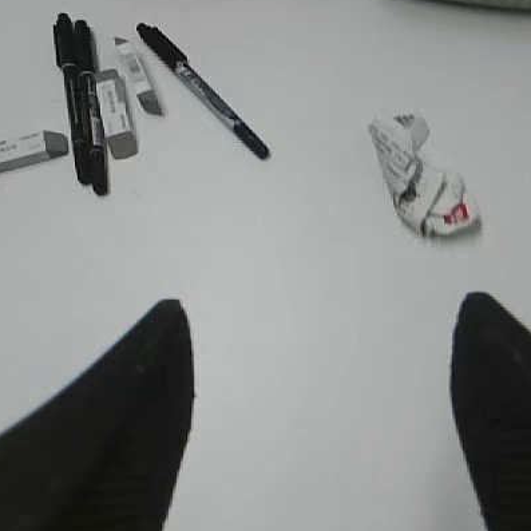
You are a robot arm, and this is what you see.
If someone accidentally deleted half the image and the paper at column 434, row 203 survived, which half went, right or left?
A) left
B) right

A

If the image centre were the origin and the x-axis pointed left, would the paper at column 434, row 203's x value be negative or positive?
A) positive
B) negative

B

